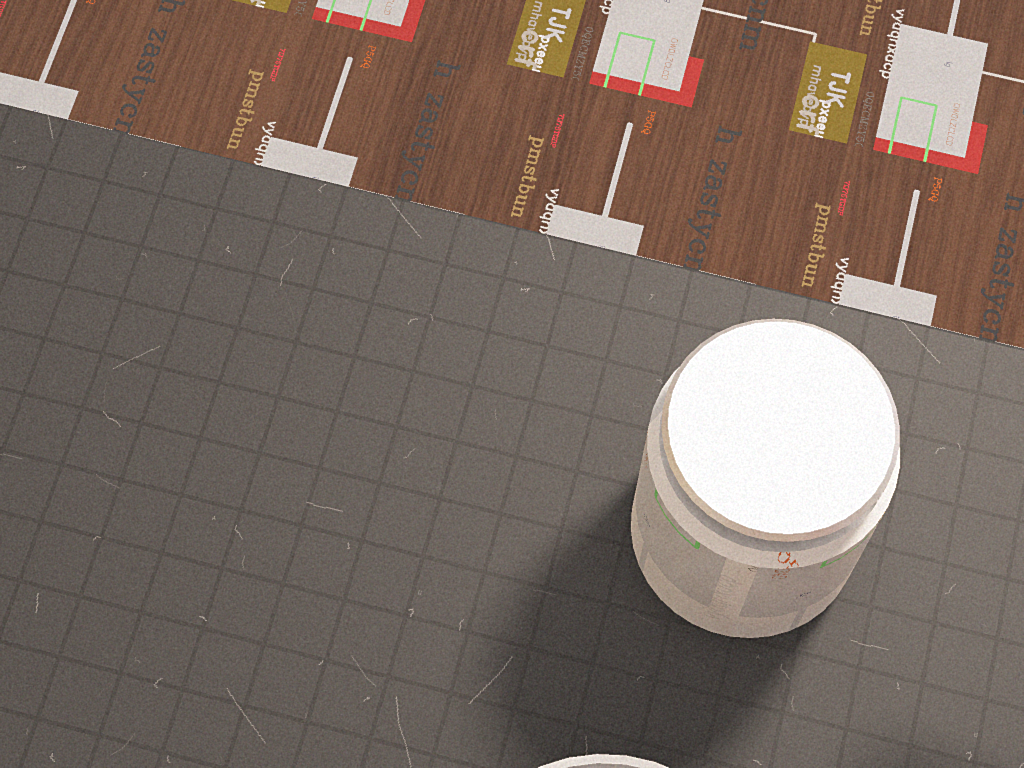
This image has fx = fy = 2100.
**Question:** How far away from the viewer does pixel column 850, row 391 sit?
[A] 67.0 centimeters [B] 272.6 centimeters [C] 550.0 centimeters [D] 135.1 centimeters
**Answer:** A

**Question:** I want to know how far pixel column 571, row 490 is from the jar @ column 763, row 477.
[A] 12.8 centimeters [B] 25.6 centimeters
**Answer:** A

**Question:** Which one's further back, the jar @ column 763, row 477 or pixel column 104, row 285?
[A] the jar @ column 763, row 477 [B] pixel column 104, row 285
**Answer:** B

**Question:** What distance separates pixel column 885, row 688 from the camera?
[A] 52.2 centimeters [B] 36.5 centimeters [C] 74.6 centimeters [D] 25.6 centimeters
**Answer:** C

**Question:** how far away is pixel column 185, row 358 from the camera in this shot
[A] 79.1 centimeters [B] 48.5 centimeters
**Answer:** A

